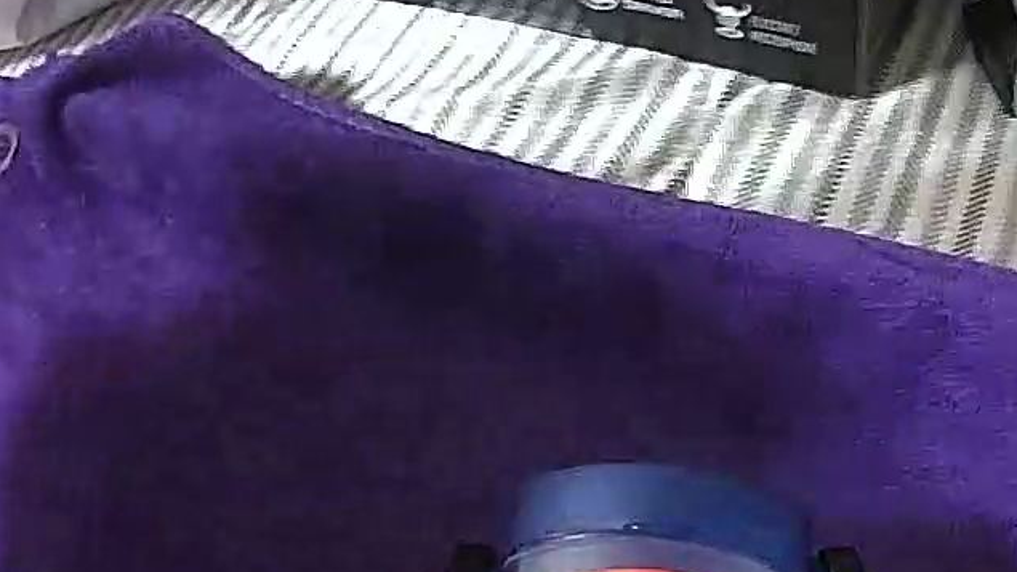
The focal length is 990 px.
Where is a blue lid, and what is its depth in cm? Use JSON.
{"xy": [676, 503], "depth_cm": 11.2}
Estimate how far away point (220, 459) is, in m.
0.183
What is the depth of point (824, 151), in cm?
21.6
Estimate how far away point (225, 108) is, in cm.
19.6
